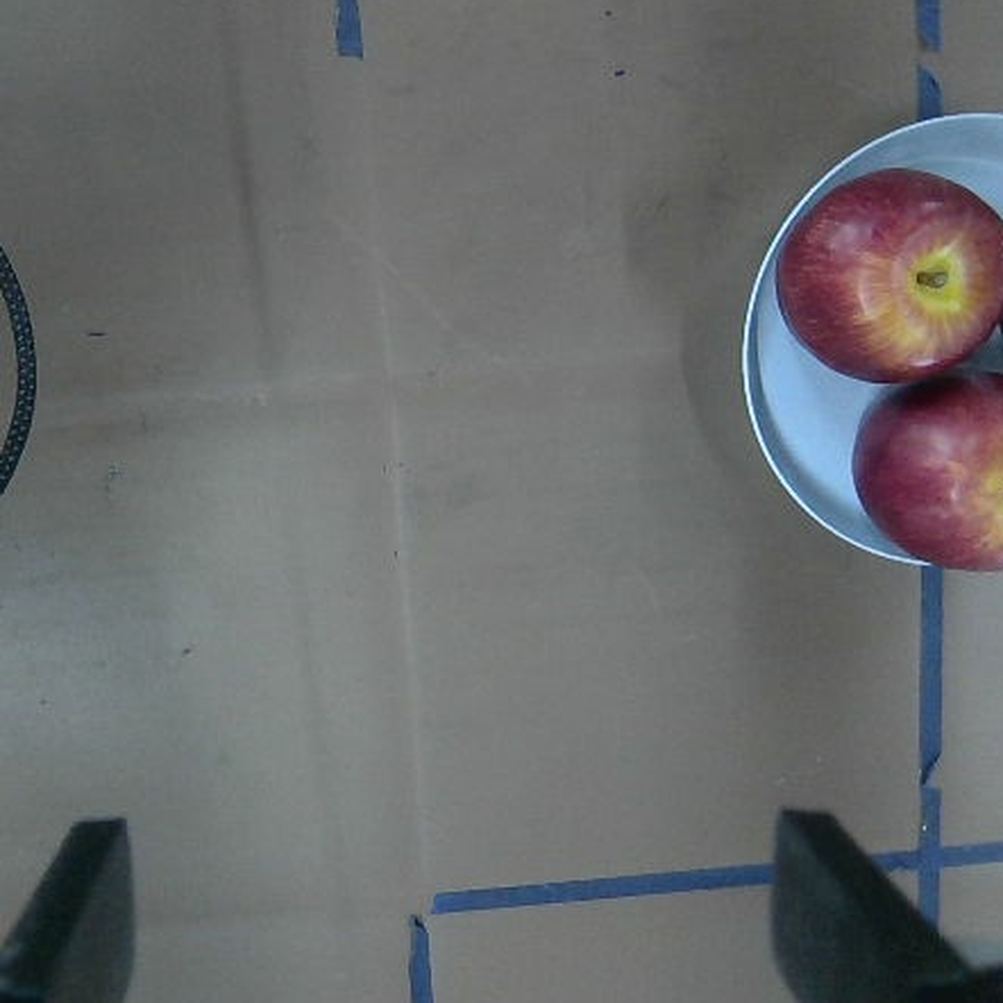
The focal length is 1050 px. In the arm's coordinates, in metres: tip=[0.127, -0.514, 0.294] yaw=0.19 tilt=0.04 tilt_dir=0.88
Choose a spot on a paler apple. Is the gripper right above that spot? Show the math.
Paler apple: pixel (895, 268)
Spot straight below the gripper: (383, 543)
Gap right in the picture ≈ 0.179 m
Gap up in the picture ≈ 0.104 m
Picture right, in the arm's axes = (cos(yaw), sin(yaw)) = (cos(0.19), sin(0.19)) = (0.982, 0.189)
Picture up, in the arm's axes = (-sin(yaw), cos(yaw)) = (-0.189, 0.982)
Move = gap right · picture right + gap up · picture up = 0.179 · (0.982, 0.189) + 0.104 · (-0.189, 0.982) = (0.156, 0.136) m
Target = tip + move = (0.127, -0.514) + (0.156, 0.136) = (0.283, -0.378) m
Distance to move = √(0.156² + 0.136²) = 0.207 m
Lined up (within 0.02 m)? 0.207 ≥ 0.02, so no
